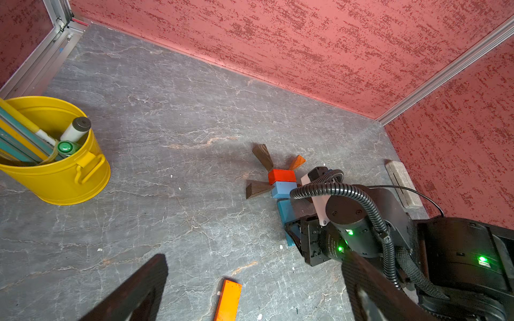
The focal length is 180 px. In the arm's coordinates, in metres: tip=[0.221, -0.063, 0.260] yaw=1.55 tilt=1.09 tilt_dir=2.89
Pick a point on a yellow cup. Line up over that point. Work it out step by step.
Yellow cup: at (55, 178)
Where the gripper would land: (192, 276)
Gap right in the picture ≈ -0.182 m
Gap up in the picture ≈ 0.088 m
Picture right, in the arm's axes = (cos(yaw), sin(yaw)) = (cos(1.55), sin(1.55)) = (0.021, 1.000)
Picture up, in the arm's axes = (-sin(yaw), cos(yaw)) = (-1.000, 0.021)
Move = gap right · picture right + gap up · picture up = -0.182 · (0.021, 1.000) + 0.088 · (-1.000, 0.021) = (-0.092, -0.180) m
Target = tip + move = (0.221, -0.063) + (-0.092, -0.180) = (0.129, -0.243) m
Distance to move = √((-0.092)² + (-0.180)²) = 0.202 m
Lined up before the move (within 0.02 m)? 0.202 ≥ 0.02, so no
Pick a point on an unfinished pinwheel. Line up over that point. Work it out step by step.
Unfinished pinwheel: at (279, 180)
Where the gripper would land: (192, 276)
Gap right in the picture ≈ 0.159 m
Gap up in the picture ≈ 0.177 m
Picture right, in the arm's axes = (cos(yaw), sin(yaw)) = (cos(1.55), sin(1.55)) = (0.021, 1.000)
Picture up, in the arm's axes = (-sin(yaw), cos(yaw)) = (-1.000, 0.021)
Move = gap right · picture right + gap up · picture up = 0.159 · (0.021, 1.000) + 0.177 · (-1.000, 0.021) = (-0.174, 0.163) m
Target = tip + move = (0.221, -0.063) + (-0.174, 0.163) = (0.047, 0.100) m
Distance to move = √((-0.174)² + 0.163²) = 0.238 m
Lined up before the move (within 0.02 m)? 0.238 ≥ 0.02, so no
